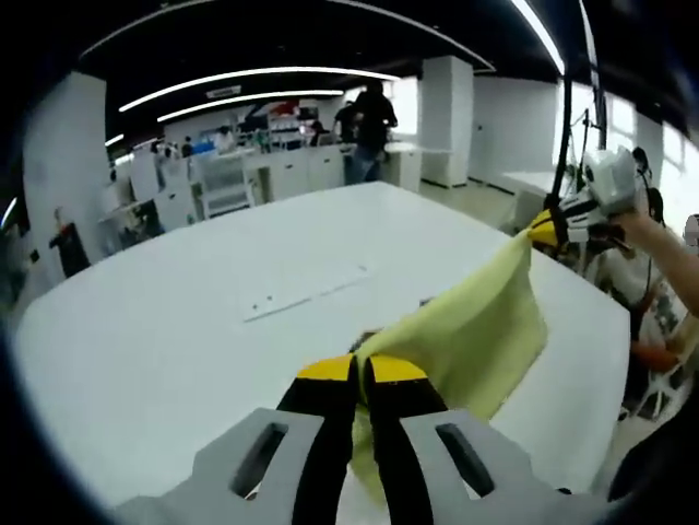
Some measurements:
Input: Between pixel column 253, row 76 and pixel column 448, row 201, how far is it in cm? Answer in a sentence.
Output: Measured point to point, pixel column 448, row 201 and pixel column 253, row 76 are 531 cm apart.
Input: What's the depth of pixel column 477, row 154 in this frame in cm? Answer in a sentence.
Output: The picture puts pixel column 477, row 154 at a depth of 419 cm.
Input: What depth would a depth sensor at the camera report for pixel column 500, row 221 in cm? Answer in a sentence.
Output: Judging by eye, pixel column 500, row 221 is 268 cm from the camera.
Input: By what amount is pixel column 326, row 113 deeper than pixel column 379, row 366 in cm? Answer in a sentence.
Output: Pixel column 326, row 113 sits deeper in the scene than pixel column 379, row 366, by 502 cm.
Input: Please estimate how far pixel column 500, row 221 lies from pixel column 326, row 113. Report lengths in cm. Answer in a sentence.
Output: A string stretched from pixel column 500, row 221 to pixel column 326, row 113 would measure 489 cm.
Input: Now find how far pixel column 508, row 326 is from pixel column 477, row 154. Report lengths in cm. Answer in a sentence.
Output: The distance from pixel column 477, row 154 to pixel column 508, row 326 is 515 cm.
